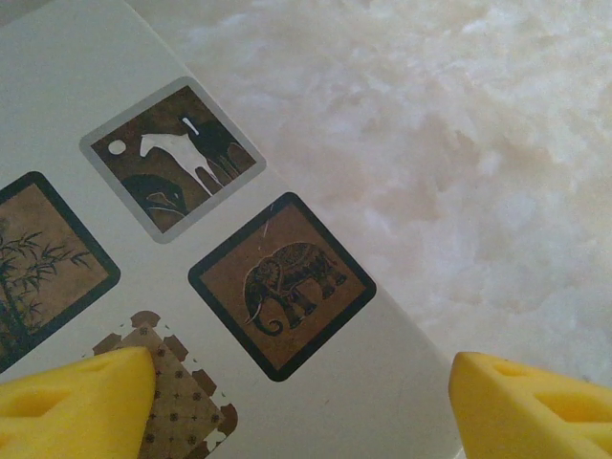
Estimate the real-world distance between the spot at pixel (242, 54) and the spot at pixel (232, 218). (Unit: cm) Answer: 14.2 cm
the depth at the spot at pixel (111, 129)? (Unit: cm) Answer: 11.3 cm
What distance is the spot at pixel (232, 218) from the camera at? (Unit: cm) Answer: 11.0 cm
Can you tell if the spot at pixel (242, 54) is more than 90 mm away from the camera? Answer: yes
